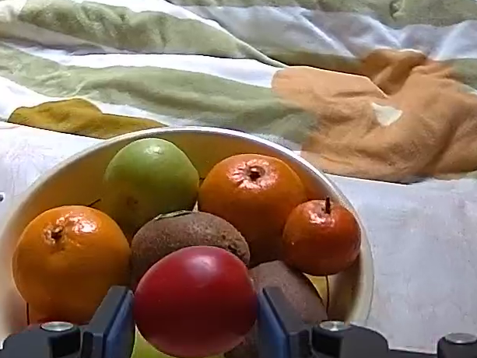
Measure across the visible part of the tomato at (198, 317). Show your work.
Physical size ≈ 2.7 cm
Edge pixels: (178, 250), (210, 355)
Size in the image = √((210 - 178)² + (355 - 250)²) = 110 px
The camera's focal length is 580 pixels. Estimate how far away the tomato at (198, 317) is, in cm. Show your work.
Distance from the camera = focal length × physical size / size in the image = 580 × 2.7 / 110 = 14.2 cm
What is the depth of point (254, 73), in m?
0.721
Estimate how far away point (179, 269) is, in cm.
13.6
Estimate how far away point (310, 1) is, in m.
0.790
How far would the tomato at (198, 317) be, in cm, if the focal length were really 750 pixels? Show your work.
Distance from the camera = focal length × physical size / size in the image = 750 × 2.7 / 110 = 18.4 cm
